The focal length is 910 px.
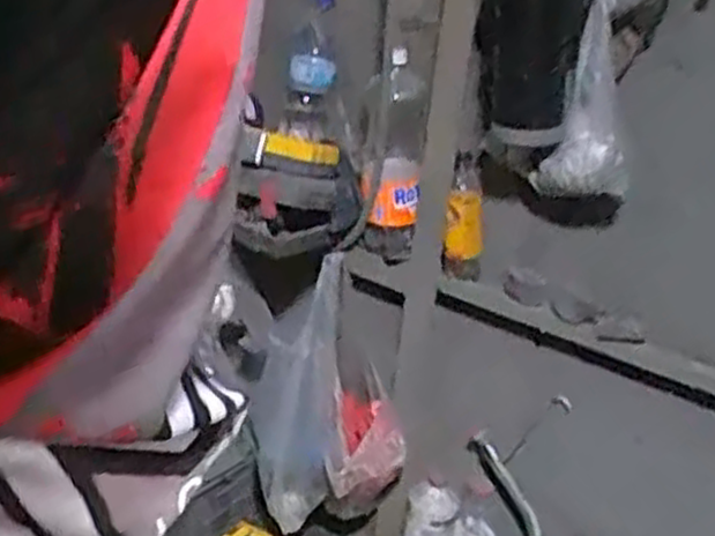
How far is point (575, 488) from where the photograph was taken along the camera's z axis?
1324mm

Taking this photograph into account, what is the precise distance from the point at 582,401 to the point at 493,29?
53.7 cm

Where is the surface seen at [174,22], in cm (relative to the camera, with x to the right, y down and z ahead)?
(-4.6, -6.2, 22.9)

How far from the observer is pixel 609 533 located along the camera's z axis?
131.2cm

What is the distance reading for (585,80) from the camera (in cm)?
108.7

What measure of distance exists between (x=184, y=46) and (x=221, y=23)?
11 mm

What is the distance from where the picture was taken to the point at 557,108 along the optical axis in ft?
3.60

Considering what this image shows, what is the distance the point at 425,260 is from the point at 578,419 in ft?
1.03

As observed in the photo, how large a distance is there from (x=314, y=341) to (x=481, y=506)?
35.0 cm

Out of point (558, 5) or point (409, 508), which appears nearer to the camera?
point (558, 5)

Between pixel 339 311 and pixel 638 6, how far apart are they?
60.3 centimetres

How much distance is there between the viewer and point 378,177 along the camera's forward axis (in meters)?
1.28

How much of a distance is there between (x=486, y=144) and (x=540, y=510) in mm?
541

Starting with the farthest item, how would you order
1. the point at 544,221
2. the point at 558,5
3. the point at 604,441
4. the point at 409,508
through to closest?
the point at 409,508 → the point at 604,441 → the point at 544,221 → the point at 558,5

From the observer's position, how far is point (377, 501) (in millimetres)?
1486

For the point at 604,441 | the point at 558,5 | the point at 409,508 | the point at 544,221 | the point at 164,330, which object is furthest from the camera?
the point at 409,508

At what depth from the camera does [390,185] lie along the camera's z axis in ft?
4.13

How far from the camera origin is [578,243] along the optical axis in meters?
1.14

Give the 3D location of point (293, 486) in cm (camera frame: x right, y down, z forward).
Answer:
(-9.7, 33.3, 138.0)

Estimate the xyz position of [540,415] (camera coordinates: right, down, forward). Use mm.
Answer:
(265, 214, 1337)

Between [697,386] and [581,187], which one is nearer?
[581,187]

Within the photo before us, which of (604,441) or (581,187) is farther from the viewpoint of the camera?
(604,441)

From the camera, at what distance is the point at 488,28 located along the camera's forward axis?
1.14 meters
